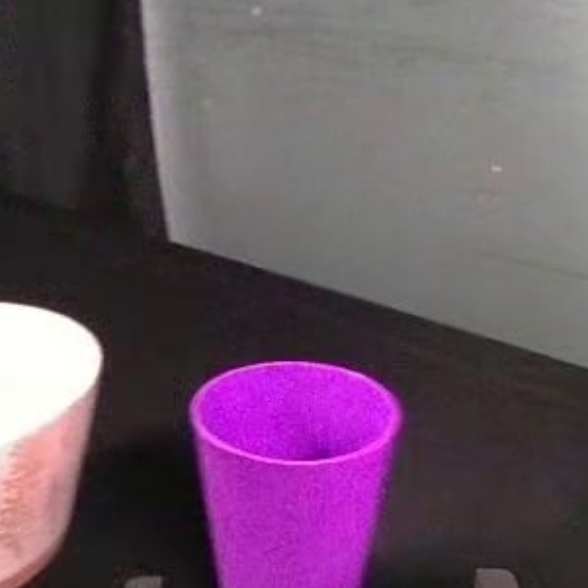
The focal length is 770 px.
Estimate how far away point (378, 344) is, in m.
0.475
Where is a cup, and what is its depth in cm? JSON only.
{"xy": [295, 436], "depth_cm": 28.1}
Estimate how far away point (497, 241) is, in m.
0.775
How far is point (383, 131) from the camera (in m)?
0.822
